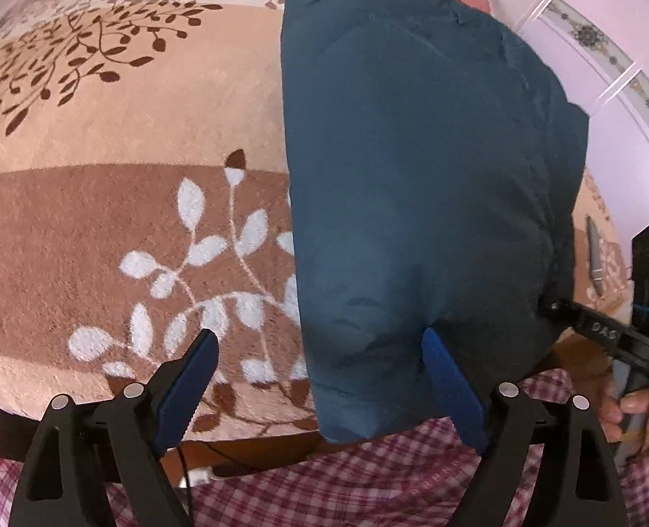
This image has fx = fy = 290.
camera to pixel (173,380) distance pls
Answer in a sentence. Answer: Relative to the camera, pixel (173,380) sits at a depth of 3.0 inches.
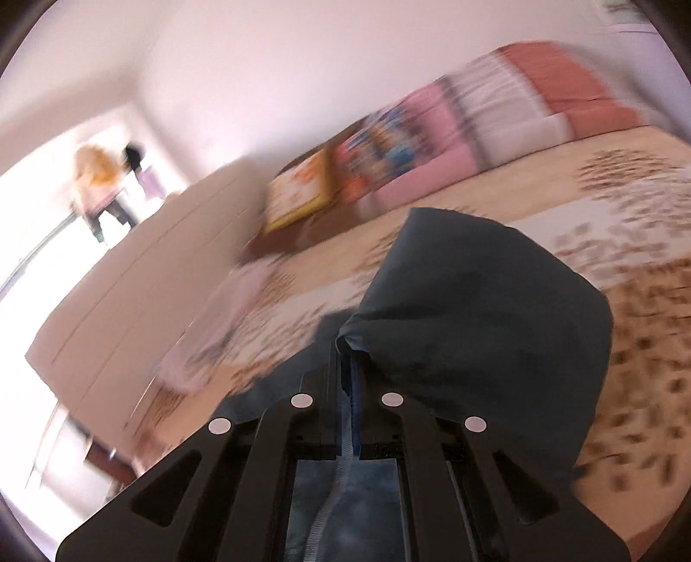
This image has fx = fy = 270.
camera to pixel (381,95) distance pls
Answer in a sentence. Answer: Relative to the camera, pixel (381,95) sits at a depth of 43.8 inches.
